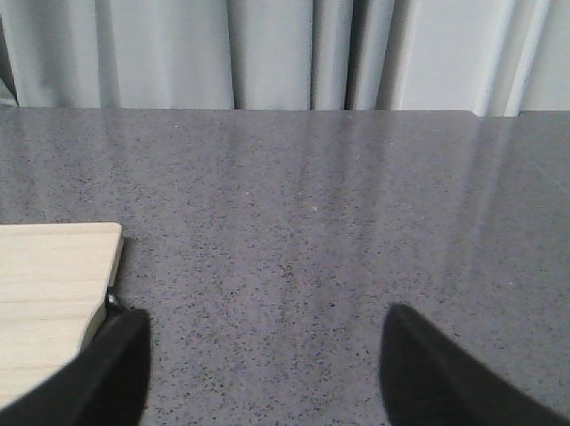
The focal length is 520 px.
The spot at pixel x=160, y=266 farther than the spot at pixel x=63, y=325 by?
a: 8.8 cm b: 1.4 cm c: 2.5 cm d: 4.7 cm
a
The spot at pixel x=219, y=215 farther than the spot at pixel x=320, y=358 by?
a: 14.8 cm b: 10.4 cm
a
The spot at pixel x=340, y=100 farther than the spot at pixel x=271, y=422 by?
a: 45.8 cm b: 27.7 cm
a
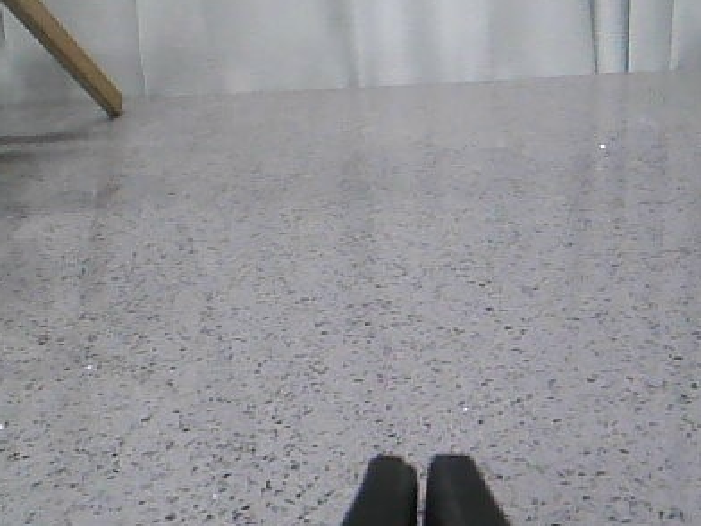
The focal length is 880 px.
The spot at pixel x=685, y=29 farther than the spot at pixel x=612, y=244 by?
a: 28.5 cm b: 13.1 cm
a
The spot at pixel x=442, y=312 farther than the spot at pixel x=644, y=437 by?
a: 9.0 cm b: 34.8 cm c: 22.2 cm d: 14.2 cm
a
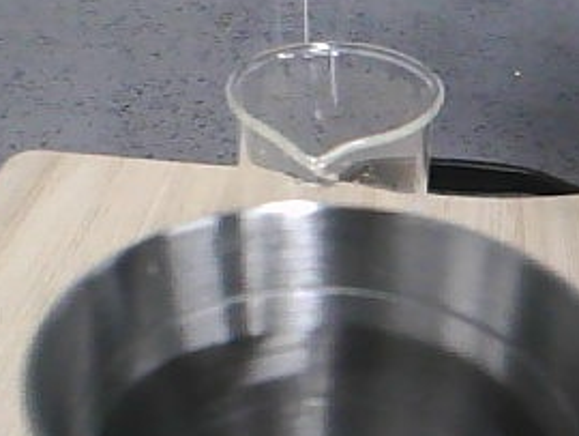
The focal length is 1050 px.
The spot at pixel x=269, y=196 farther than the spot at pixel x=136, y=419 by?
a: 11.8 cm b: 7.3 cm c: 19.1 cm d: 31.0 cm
a
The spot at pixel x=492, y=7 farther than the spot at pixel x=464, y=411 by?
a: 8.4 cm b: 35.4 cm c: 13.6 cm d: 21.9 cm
b
